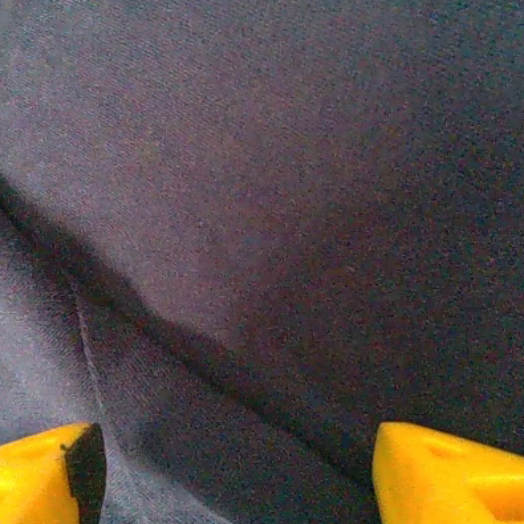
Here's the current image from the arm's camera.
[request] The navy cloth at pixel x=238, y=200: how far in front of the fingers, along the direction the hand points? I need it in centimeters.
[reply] 3.1 cm
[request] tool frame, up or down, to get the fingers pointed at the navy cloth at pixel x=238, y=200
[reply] up
